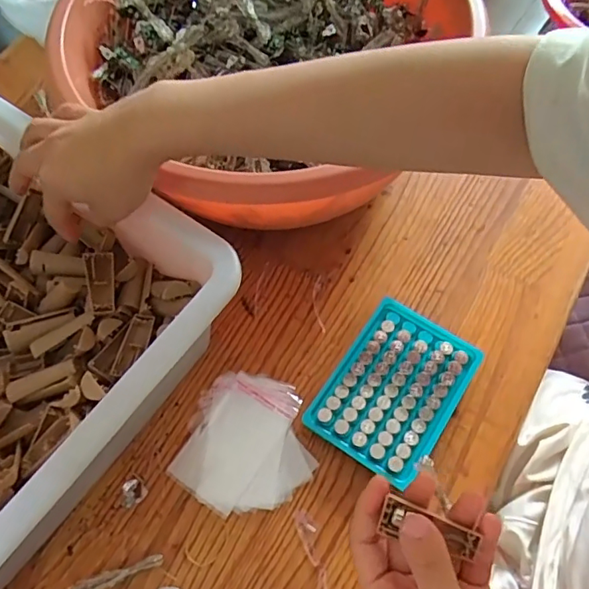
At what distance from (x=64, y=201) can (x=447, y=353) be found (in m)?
0.31

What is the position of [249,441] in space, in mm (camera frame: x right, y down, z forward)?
(-36, 118, 417)

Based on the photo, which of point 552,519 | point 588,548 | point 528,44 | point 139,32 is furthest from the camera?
point 139,32

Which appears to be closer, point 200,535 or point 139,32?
point 200,535

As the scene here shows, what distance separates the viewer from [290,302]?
47.1 cm

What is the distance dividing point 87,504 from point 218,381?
136 millimetres

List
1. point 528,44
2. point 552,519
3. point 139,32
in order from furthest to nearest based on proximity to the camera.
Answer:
point 139,32 > point 552,519 > point 528,44

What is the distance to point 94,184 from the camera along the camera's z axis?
324 millimetres

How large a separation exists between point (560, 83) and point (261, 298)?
11.78 inches

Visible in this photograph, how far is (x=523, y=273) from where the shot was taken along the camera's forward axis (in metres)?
0.48

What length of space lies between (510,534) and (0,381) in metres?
0.40

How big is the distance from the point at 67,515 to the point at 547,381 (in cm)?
41.7

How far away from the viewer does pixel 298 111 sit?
0.28m

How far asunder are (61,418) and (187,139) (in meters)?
0.20

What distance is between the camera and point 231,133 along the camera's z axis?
29.7cm

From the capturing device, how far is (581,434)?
42.6 centimetres

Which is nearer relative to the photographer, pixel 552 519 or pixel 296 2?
pixel 552 519

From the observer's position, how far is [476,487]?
0.40 metres

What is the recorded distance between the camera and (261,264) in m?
0.49

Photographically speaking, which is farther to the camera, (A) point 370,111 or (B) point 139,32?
(B) point 139,32

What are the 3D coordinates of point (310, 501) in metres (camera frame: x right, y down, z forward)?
(0.012, 0.157, 0.397)

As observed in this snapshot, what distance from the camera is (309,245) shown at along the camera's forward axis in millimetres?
498

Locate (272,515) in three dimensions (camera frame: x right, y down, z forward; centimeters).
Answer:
(-1.6, 16.7, 39.3)
